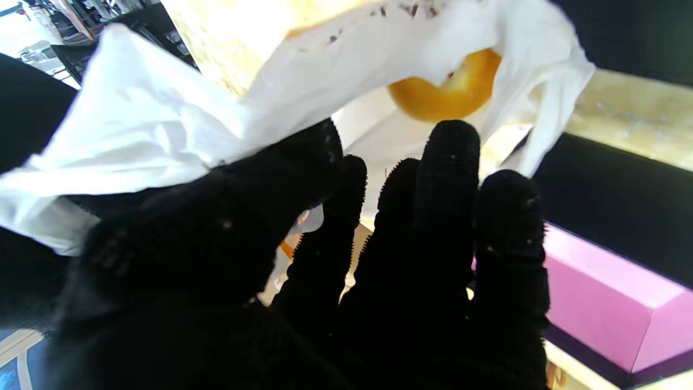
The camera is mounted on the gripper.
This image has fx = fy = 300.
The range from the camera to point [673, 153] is 6.3 in.
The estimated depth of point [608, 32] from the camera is 5.2 in.
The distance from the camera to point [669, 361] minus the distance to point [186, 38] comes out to -17.6 in.
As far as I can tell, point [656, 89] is 5.8 in from the camera.
